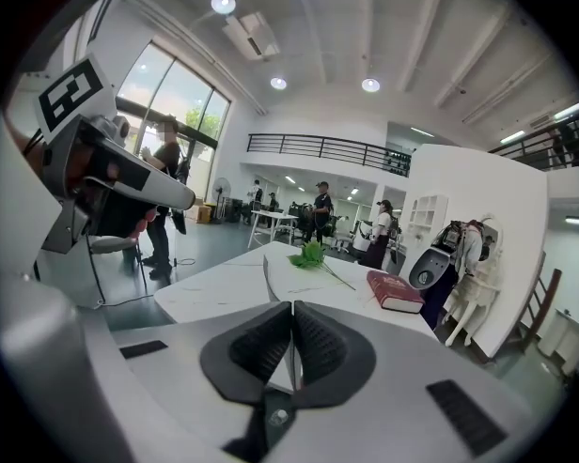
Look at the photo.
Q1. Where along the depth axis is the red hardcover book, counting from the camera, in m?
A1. around 0.39 m

